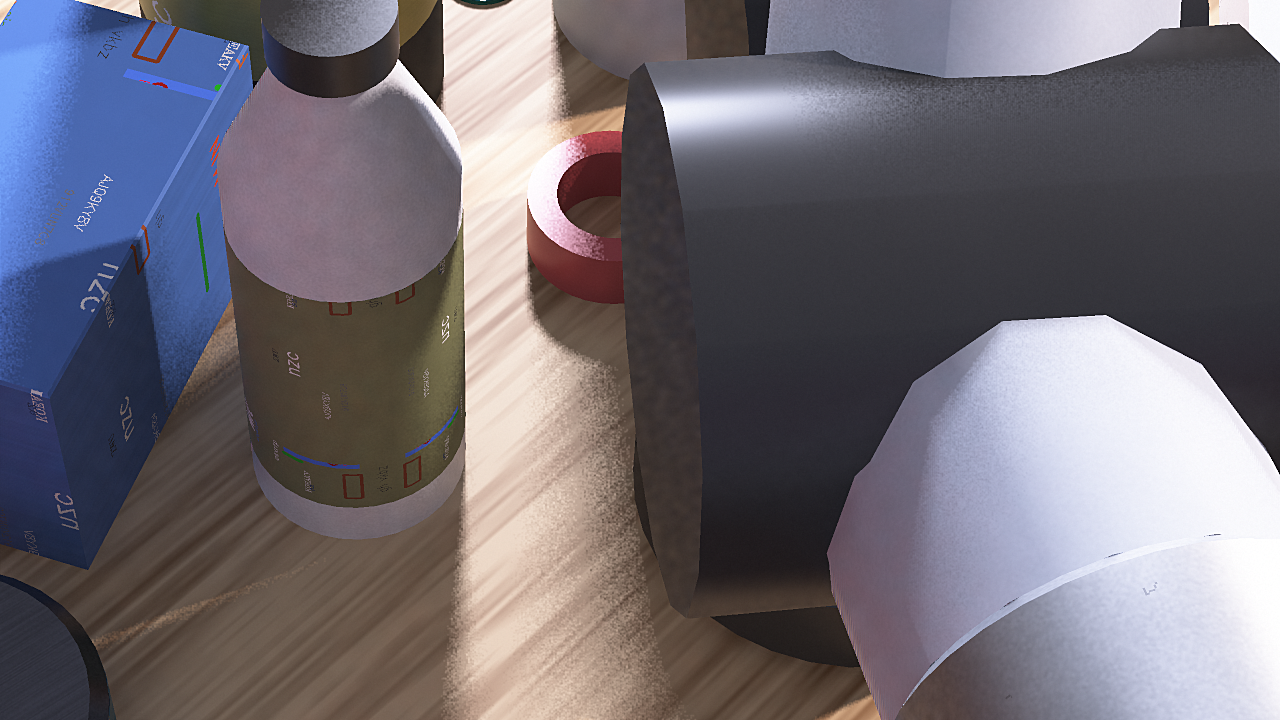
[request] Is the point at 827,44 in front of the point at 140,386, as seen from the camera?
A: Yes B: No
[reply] A
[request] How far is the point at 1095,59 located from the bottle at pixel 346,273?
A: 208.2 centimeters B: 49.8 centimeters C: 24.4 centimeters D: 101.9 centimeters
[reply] C
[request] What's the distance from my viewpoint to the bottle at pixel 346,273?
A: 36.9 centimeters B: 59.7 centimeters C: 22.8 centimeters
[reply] B
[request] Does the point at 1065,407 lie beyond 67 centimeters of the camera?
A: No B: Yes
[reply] A
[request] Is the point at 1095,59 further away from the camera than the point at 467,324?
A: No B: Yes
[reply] A
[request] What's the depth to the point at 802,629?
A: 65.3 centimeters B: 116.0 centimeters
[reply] A
